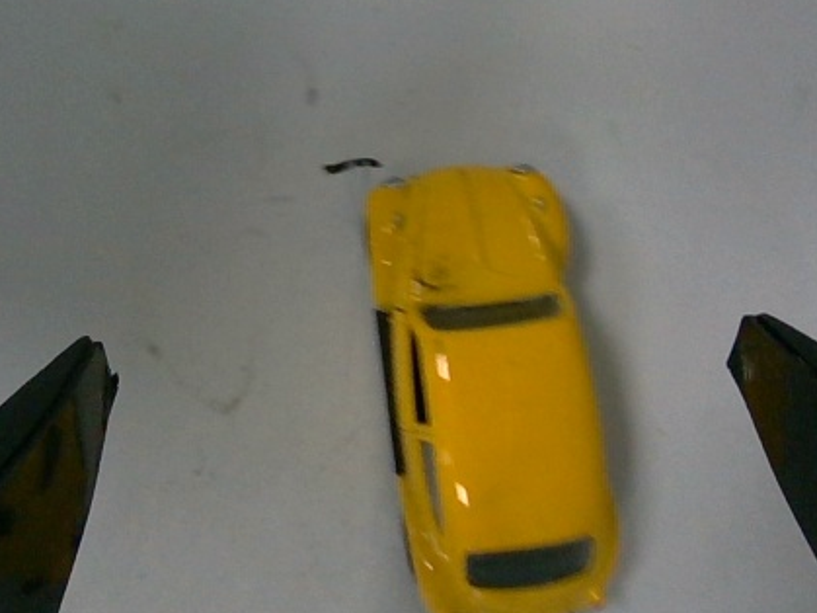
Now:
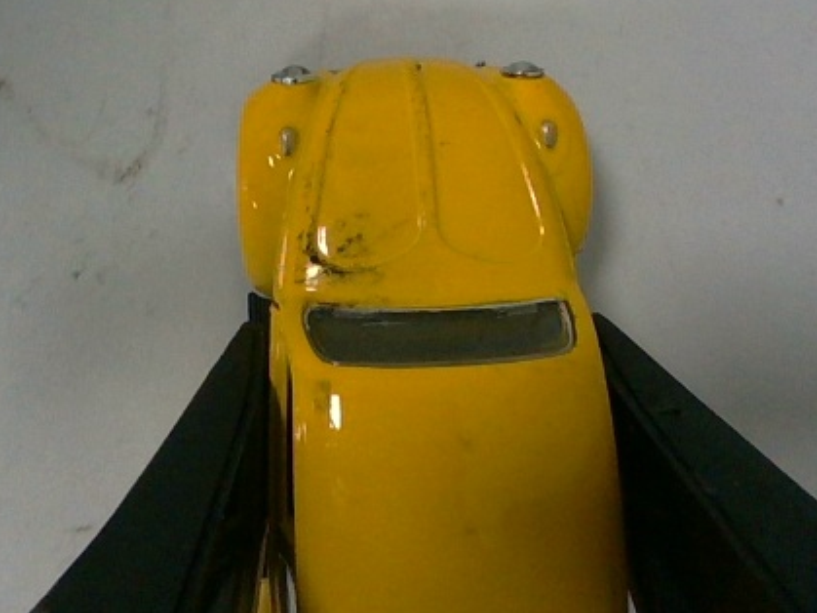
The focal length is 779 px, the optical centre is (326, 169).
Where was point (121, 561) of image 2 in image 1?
on the gripper
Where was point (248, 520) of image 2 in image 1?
on the gripper
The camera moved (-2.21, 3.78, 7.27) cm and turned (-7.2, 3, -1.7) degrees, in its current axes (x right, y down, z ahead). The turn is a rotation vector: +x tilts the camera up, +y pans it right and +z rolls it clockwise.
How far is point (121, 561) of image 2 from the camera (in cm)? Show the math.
Match in image 1: it moves with the camera, so can't triangulate
Depth by eye ≈ 6.3 cm
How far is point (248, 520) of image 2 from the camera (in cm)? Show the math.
Match in image 1: it moves with the camera, so can't triangulate
Depth by eye ≈ 7.6 cm
